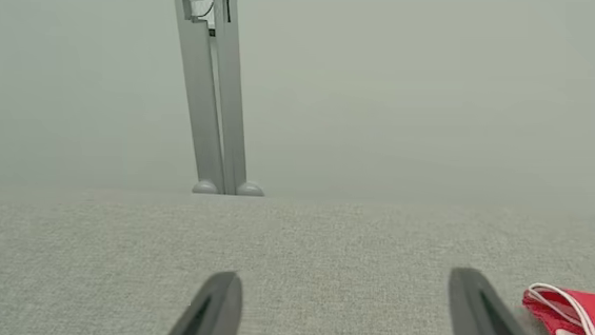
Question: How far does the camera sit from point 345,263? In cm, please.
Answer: From where the picture was taken, point 345,263 is about 37.0 cm away.

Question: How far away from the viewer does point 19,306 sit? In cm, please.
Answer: Point 19,306 sits 32.0 cm from the camera.

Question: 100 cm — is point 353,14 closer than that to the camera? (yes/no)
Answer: Yes

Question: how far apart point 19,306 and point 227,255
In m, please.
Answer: The estimated distance from point 227,255 to point 19,306 is 0.136 m.

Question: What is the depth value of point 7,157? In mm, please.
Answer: The range from the camera to point 7,157 is 822 mm.

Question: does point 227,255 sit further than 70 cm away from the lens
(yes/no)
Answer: No

